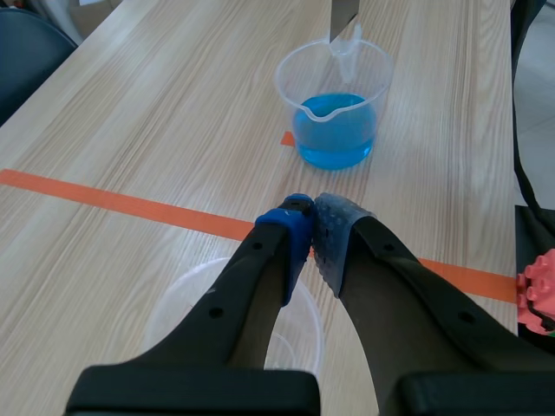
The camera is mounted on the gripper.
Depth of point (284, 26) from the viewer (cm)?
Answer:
47 cm.
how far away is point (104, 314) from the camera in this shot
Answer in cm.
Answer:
28 cm.
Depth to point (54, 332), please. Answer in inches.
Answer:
11 in.
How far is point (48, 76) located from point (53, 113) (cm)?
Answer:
11 cm.
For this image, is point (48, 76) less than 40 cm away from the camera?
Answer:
No.
